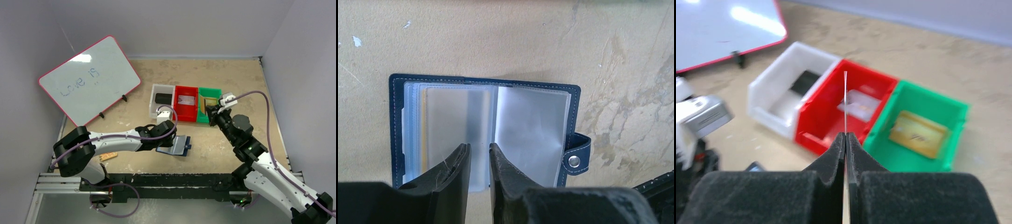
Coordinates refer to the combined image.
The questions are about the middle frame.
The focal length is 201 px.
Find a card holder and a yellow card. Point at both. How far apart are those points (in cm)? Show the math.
Card holder: at (527, 123), depth ~ 17.1 cm
Yellow card: at (423, 126), depth ~ 15.9 cm
Gap across the image ~ 8.4 cm
Depth gap = 17.1 - 15.9 = 1.2 cm
Distance = sqrt(gap across the image**2 + depth gap**2) = sqrt(8.4**2 + 1.2**2) = 8.5 cm
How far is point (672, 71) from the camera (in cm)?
25.0
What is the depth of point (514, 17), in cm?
17.3
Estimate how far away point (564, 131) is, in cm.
15.6
